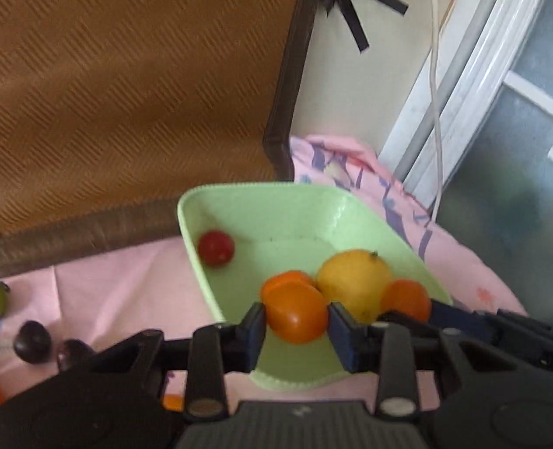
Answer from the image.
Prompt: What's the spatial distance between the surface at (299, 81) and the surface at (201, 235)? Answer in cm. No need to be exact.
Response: 21

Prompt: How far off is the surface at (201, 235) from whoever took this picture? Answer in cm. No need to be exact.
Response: 25

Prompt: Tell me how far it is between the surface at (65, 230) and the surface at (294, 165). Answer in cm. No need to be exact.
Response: 27

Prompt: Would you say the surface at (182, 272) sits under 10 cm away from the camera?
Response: no

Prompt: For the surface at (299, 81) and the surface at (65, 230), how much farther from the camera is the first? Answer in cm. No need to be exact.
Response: 11

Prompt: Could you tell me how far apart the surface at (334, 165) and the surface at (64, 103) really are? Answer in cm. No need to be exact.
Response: 33

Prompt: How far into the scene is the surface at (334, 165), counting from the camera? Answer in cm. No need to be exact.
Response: 42

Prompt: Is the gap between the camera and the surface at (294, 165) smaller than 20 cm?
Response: no

